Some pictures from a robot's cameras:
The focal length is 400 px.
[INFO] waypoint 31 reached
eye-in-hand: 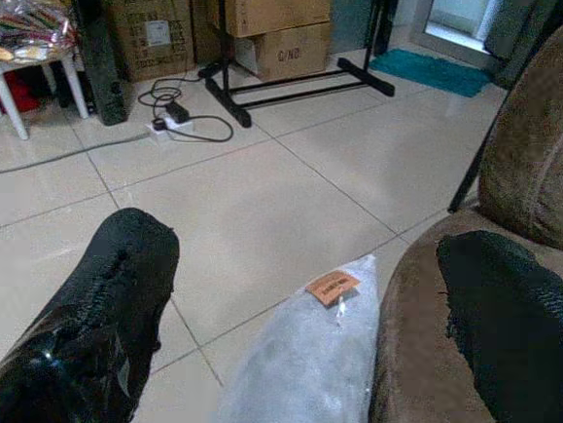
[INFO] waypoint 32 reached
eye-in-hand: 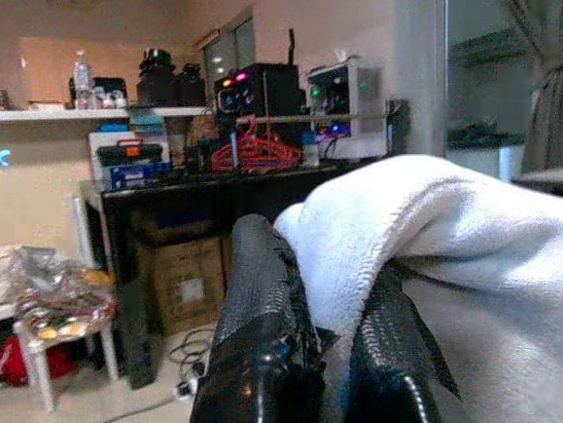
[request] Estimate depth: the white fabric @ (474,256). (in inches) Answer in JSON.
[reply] {"result_in": 3.1}
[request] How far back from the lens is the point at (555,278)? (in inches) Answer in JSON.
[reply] {"result_in": 3.0}
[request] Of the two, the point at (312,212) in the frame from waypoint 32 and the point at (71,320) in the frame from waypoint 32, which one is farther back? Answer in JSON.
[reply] {"result": "point at (71,320) in the frame from waypoint 32"}
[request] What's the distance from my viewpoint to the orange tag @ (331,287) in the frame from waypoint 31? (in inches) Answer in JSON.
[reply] {"result_in": 15.6}
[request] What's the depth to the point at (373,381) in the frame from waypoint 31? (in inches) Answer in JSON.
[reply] {"result_in": 14.4}
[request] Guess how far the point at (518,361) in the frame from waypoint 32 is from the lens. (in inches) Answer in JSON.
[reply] {"result_in": 3.2}
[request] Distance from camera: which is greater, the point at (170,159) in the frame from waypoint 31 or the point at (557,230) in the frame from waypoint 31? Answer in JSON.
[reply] {"result": "point at (170,159) in the frame from waypoint 31"}
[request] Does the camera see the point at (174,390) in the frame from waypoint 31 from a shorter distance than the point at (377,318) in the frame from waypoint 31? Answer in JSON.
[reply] {"result": false}
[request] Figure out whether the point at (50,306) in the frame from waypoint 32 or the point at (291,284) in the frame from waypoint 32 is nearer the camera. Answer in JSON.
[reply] {"result": "point at (291,284) in the frame from waypoint 32"}
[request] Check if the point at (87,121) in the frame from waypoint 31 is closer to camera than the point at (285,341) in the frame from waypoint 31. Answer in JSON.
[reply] {"result": false}
